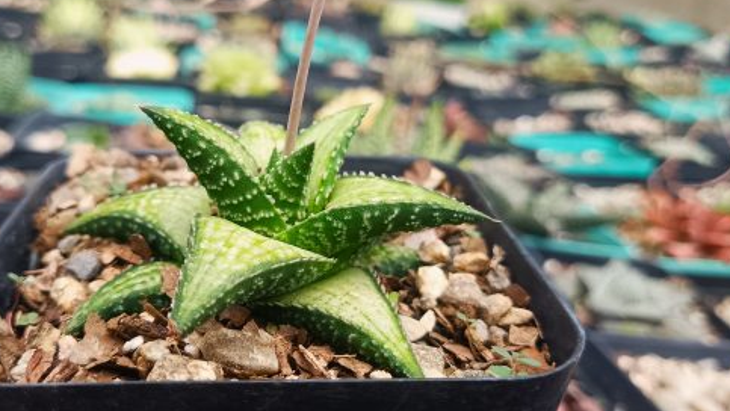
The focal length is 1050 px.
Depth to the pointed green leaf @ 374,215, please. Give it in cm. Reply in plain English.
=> Along the camera's viewing axis, the pointed green leaf @ 374,215 is 14.2 centimetres out.
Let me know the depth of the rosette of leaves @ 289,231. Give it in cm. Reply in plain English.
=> The range from the camera to the rosette of leaves @ 289,231 is 14.4 centimetres.
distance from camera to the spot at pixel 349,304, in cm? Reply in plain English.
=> Relative to the camera, the spot at pixel 349,304 sits at a depth of 14.0 centimetres.
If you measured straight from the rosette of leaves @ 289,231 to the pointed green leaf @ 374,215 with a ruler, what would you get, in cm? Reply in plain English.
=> The 3D distance between the rosette of leaves @ 289,231 and the pointed green leaf @ 374,215 comes to 1.2 centimetres.
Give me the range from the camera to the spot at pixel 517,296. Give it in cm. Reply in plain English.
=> The camera is separated from the spot at pixel 517,296 by 15.3 centimetres.
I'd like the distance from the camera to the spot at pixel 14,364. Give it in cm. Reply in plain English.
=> The distance from the camera to the spot at pixel 14,364 is 14.0 centimetres.
